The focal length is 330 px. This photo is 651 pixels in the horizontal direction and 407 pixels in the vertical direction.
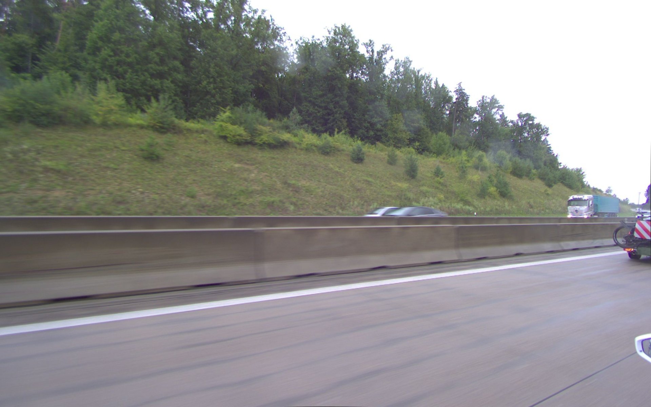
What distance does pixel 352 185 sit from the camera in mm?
40148

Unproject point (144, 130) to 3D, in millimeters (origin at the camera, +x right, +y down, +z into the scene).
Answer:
(-18773, -7376, 34102)

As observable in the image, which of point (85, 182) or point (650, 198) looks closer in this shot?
point (650, 198)

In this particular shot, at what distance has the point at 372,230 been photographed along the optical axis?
8.28 meters

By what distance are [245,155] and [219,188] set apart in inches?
296

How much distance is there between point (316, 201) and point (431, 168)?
26940mm

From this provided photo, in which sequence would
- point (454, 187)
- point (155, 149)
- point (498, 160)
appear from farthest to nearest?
point (498, 160), point (454, 187), point (155, 149)

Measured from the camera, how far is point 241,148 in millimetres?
38306

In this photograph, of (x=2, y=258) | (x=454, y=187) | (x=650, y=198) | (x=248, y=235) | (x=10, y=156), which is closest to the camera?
(x=2, y=258)

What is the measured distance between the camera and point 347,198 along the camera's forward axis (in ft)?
122

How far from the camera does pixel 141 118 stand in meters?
35.3

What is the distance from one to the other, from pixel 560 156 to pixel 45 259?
40.6 ft

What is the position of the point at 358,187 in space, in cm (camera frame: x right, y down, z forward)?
(366, -216, 4002)

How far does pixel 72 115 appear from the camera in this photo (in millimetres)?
30952

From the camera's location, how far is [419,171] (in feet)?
173

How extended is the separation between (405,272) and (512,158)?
8255 centimetres

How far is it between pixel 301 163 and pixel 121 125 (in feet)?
62.7

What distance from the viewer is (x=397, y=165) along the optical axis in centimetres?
5132

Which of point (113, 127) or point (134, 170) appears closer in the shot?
point (134, 170)

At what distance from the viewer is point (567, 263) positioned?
31.7 feet

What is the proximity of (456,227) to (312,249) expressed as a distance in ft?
15.9

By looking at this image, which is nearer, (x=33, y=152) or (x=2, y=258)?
(x=2, y=258)

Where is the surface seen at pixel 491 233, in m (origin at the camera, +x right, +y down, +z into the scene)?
(5.27, 0.84, 10.79)
